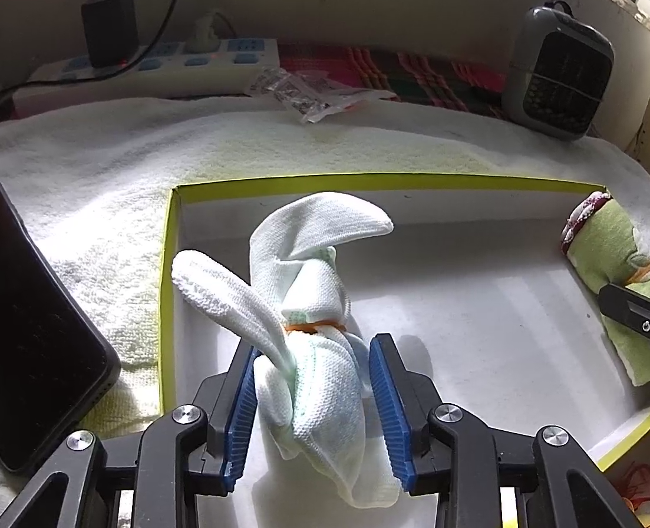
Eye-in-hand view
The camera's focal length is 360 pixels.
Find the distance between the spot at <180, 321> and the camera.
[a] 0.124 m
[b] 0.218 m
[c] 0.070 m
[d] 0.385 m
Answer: a
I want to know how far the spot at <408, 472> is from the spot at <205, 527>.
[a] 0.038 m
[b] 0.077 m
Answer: b
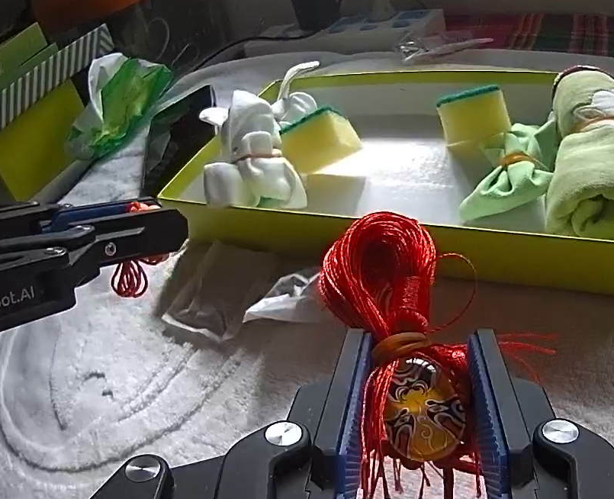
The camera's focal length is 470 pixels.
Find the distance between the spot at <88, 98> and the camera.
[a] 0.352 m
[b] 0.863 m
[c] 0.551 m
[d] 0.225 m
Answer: c
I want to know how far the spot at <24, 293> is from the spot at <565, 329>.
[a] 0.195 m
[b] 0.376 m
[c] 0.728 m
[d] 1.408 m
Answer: a
